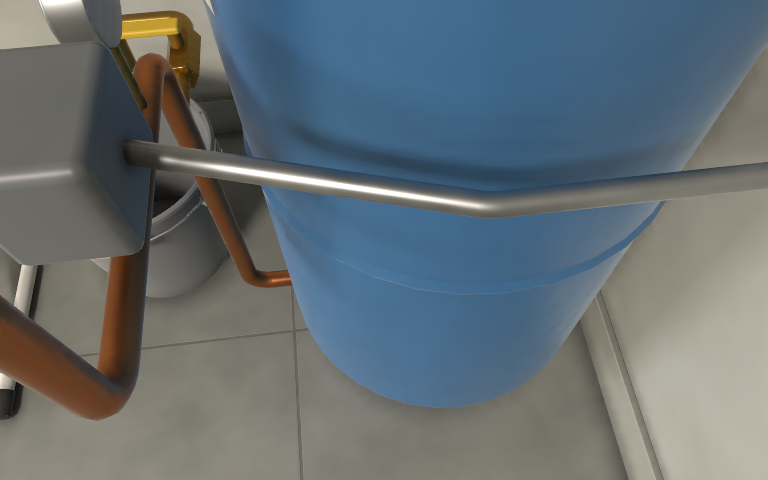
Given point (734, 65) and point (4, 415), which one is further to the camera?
point (4, 415)

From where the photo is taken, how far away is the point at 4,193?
27.5cm

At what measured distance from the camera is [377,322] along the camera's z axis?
0.594 metres

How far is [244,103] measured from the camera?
442 millimetres

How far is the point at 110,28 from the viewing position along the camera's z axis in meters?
0.385

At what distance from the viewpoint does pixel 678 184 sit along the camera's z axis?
0.304 metres

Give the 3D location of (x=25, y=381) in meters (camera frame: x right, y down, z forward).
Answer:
(-0.158, 0.062, 0.268)

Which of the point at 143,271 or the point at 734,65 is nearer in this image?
the point at 734,65

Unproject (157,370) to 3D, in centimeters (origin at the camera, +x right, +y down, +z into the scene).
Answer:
(-36.0, 20.7, 96.6)

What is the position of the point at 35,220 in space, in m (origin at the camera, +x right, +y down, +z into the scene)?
(-0.169, -0.009, 0.295)

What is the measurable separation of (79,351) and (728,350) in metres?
0.922

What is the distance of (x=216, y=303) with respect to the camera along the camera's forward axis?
1.024 m

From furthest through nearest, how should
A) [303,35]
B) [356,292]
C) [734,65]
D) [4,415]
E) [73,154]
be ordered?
[4,415]
[356,292]
[734,65]
[303,35]
[73,154]

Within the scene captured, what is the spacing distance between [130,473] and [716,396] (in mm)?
784

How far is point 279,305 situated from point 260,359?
9.7 cm

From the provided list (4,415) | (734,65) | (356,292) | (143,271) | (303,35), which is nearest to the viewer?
(303,35)

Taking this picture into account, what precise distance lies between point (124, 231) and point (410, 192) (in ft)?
0.493

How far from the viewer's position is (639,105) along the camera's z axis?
1.052 feet

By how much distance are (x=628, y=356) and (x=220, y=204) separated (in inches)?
23.42

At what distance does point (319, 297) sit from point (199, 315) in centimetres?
44.9

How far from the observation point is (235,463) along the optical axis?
35.17 inches

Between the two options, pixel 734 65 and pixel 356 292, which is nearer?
pixel 734 65

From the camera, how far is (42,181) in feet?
0.894
